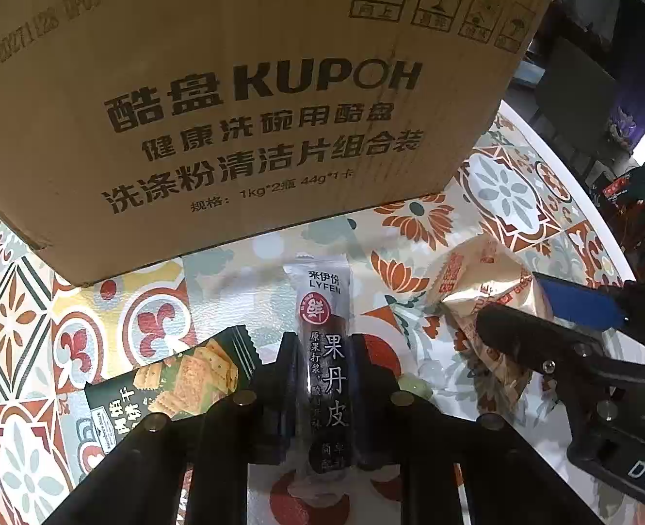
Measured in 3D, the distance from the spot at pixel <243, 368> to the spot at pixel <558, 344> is 0.119m.
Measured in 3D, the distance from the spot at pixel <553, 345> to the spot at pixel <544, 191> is 0.204m.
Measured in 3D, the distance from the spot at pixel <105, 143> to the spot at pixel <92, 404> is 0.105m.
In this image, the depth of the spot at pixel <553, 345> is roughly 0.074m.
